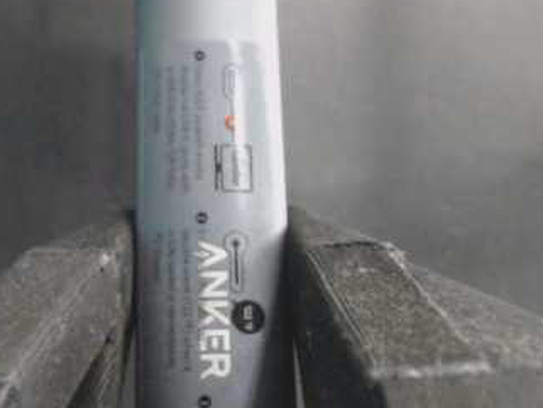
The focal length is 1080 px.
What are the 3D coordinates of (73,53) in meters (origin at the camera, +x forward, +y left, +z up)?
(0.173, 0.032, 0.024)

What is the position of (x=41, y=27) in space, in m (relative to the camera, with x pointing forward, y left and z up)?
(0.173, 0.037, 0.028)

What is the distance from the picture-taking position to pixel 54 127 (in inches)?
6.74

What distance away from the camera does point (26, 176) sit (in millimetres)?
170

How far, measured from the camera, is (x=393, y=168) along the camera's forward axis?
0.581 feet

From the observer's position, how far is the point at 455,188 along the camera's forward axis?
0.178 m

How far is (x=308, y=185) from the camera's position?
0.575 ft

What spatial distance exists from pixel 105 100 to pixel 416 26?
0.053 meters

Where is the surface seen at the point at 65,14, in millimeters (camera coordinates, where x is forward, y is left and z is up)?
(173, 33, 31)

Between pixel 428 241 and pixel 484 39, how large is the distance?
0.035 metres

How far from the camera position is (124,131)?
0.564 feet

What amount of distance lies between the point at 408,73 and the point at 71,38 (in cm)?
5.5

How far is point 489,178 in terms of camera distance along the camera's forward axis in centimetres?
17.8

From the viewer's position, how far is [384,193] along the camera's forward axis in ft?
0.579

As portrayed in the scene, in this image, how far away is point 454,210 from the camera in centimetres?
17.7
